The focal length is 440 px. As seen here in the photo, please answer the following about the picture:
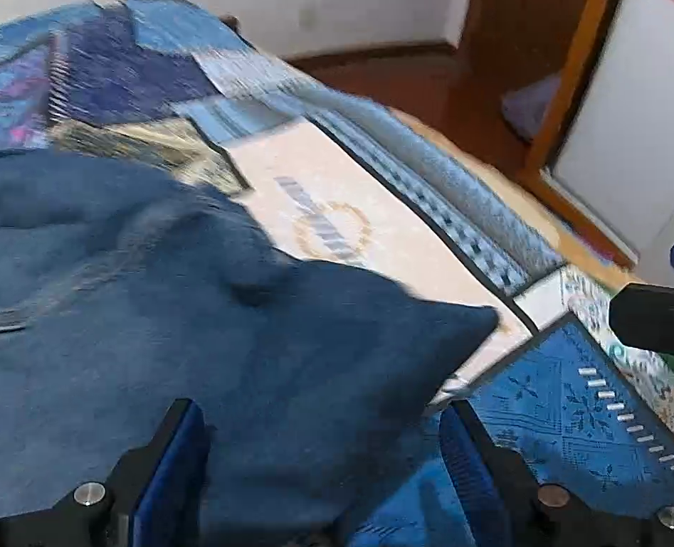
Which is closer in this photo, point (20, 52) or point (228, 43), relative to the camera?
point (20, 52)

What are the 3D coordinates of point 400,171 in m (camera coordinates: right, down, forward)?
(0.054, -0.087, 0.362)

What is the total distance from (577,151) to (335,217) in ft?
3.609

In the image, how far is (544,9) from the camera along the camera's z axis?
147.0 cm

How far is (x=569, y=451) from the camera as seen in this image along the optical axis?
20.4cm

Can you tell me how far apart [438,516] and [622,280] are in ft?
0.913

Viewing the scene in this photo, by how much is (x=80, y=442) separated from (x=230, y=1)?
1.639 metres

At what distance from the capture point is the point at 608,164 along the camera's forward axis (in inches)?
40.62

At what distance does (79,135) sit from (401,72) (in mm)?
1757

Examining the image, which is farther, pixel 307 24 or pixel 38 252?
pixel 307 24

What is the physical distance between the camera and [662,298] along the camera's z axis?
0.101 meters

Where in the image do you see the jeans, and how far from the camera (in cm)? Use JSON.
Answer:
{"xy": [94, 323], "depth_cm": 15.5}

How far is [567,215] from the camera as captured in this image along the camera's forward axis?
46.43 inches

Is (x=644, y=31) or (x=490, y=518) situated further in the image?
(x=644, y=31)

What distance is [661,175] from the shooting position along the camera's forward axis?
894 mm

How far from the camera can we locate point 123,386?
13.7cm

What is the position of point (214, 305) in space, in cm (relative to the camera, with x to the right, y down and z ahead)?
(-4.7, 1.2, 16.4)

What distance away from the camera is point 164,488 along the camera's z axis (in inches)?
2.97
